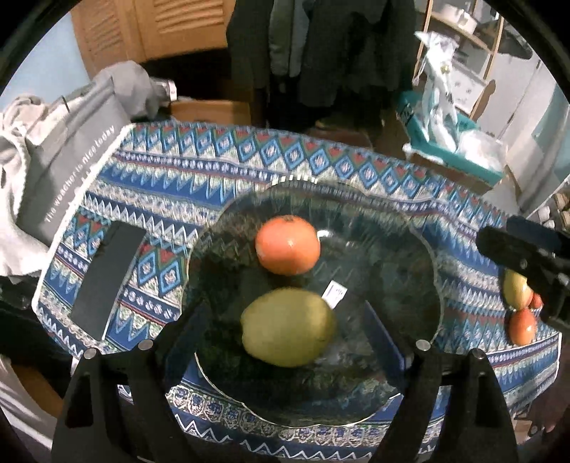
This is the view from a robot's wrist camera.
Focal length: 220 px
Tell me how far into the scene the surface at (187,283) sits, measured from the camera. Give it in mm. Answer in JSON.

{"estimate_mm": 182}

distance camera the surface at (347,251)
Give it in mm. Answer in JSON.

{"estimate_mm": 242}

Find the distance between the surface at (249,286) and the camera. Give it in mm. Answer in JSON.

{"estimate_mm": 227}

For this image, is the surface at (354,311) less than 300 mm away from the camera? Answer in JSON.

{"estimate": true}

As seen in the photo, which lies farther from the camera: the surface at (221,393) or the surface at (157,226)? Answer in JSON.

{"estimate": "surface at (157,226)"}

